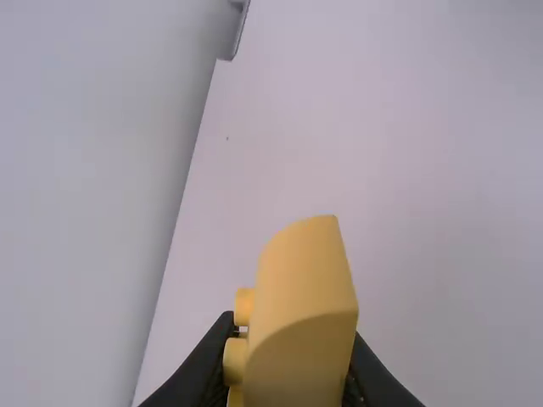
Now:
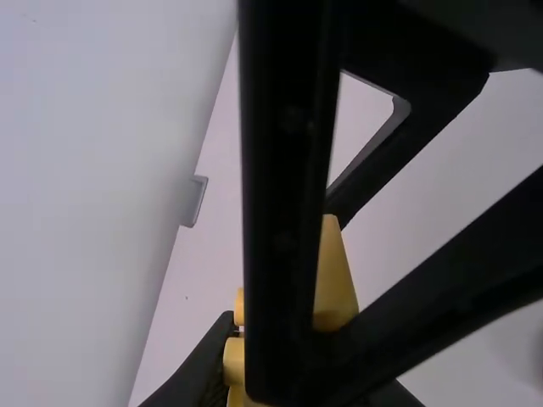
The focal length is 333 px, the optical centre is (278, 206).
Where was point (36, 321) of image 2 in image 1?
[76, 151]
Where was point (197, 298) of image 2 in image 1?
[239, 138]
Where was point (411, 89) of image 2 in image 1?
moved
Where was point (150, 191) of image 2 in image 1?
[182, 12]
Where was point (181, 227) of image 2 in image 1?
[218, 61]
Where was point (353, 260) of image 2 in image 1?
[436, 79]
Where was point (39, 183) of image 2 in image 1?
out of view
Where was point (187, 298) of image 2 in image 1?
[228, 138]
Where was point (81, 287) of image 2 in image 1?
[115, 119]
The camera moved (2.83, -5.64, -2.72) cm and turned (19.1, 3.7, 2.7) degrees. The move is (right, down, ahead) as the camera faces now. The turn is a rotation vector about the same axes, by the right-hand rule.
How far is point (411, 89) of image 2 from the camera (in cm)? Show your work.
In image 1: it moved, so can't triangulate
Estimated depth ≈ 8.6 cm
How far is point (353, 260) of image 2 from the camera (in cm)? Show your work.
In image 1: (436, 79)
Lens distortion: small
Without the rotation = (436, 79) rotated by (-19.1, -3.7, -2.7) degrees = (398, 191)
Shift in y = 191 - 260 = -69 px
Pixels from centre = 191 - 206 = -15 px
Depth = (focal length · move down - pixels from centre · move ahead) / shift = (333 · (-5.64) - (-15) · (-2.72)) / (-69) = (-1878.12 - 40.8) / (-69) = -1918.92 / (-69) = 27.8 cm
